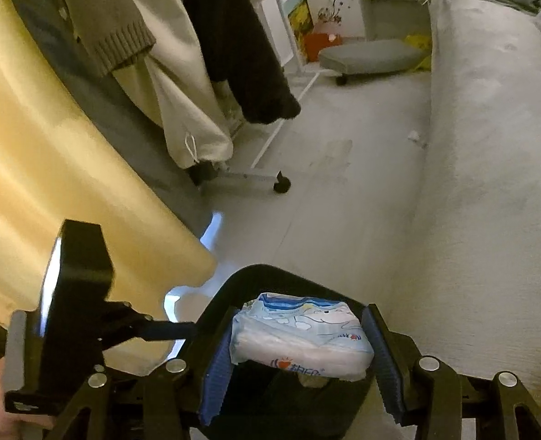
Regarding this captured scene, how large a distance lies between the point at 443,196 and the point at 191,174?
77.6cm

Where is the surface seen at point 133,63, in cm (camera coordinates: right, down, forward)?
(-19.5, -21.8, 31.0)

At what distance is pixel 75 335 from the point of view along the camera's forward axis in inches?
3.91

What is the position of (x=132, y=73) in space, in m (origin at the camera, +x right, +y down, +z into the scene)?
(-0.251, -0.259, 0.402)

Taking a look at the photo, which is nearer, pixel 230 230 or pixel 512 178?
pixel 512 178

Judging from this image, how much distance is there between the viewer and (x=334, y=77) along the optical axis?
1136 mm

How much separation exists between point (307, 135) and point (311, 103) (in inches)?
8.59

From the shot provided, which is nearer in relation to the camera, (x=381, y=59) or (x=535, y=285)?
(x=535, y=285)

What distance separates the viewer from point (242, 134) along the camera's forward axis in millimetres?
1016

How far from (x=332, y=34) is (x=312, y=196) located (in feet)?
3.511

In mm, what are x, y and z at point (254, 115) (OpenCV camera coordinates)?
(-36, -215, 545)

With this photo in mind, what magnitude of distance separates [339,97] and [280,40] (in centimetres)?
41.0

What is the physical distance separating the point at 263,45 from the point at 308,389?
0.631m

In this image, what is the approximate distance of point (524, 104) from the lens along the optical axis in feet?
0.576

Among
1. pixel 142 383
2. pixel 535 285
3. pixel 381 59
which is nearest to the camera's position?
pixel 142 383

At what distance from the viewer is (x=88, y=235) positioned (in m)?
0.142

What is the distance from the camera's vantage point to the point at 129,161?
562 mm

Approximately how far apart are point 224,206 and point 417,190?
56.0 cm

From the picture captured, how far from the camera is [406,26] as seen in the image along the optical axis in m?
1.165

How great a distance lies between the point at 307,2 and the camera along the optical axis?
1.177 meters

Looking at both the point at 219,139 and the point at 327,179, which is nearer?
the point at 219,139

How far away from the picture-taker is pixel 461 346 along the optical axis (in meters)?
0.107

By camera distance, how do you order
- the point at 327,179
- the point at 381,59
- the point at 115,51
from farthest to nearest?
the point at 381,59
the point at 327,179
the point at 115,51
